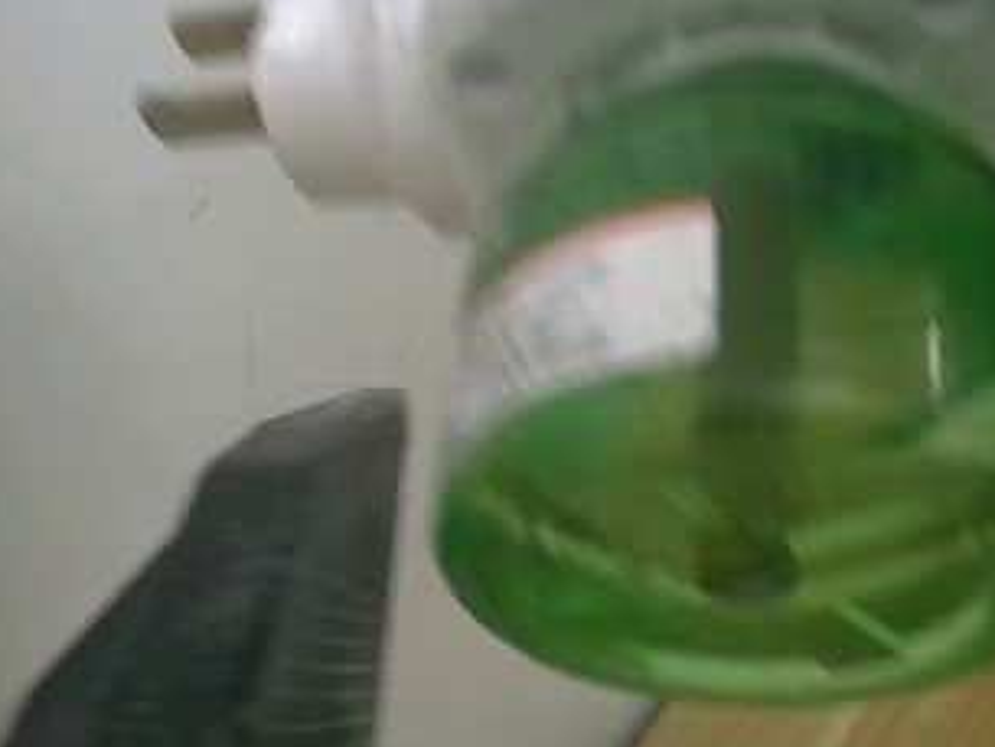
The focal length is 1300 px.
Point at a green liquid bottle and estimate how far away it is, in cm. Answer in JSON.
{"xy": [761, 432], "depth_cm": 7.3}
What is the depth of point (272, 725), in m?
0.063
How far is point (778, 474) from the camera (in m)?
0.075
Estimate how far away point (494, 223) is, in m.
0.089
